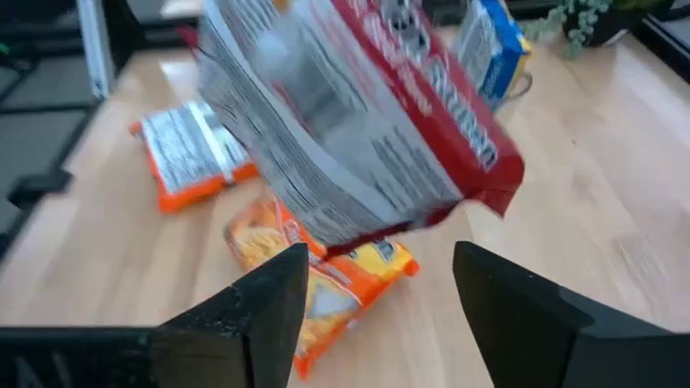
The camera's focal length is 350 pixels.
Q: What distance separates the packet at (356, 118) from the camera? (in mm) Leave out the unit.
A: 110
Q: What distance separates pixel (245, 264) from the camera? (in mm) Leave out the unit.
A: 265
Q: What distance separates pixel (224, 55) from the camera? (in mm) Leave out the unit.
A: 128
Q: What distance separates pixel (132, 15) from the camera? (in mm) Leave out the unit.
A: 498
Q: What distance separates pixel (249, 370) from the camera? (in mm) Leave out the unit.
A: 60
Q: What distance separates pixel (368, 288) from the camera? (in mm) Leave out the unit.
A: 244
